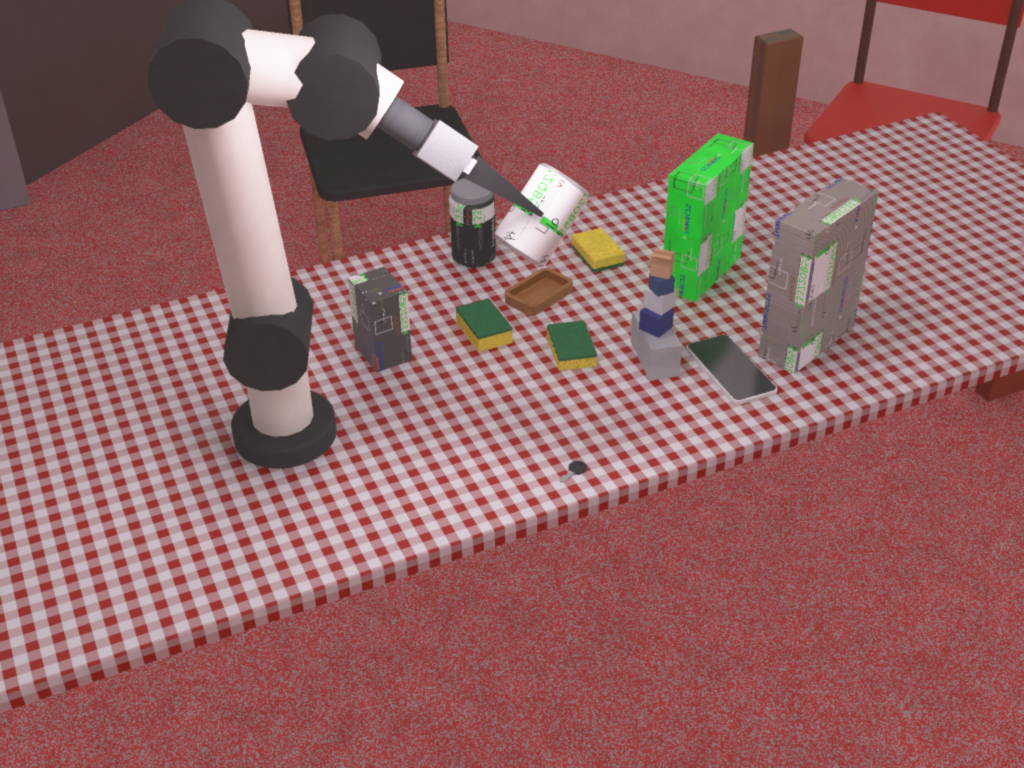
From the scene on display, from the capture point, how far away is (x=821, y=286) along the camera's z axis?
6.035 feet

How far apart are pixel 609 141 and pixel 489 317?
8.593 feet

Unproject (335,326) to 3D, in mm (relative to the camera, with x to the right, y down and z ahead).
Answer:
(-272, -89, 2007)

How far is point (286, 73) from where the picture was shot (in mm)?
1470

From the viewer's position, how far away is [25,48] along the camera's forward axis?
13.407 ft

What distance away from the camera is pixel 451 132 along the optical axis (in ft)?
5.040

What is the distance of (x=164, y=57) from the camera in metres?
1.394

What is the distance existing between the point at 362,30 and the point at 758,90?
7.281 ft

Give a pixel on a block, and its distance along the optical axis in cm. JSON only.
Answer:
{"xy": [661, 285], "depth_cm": 183.0}

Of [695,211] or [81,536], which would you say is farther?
[695,211]

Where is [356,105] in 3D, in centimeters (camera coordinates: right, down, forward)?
(-17.9, -32.1, 150.3)

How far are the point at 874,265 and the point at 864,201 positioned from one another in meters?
0.323

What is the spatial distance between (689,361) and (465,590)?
42.67 inches

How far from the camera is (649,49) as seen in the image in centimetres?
490.8

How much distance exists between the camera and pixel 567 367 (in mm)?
1908

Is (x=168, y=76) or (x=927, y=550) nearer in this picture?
(x=168, y=76)

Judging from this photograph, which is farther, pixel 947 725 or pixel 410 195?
pixel 410 195

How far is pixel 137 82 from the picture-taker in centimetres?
455.7
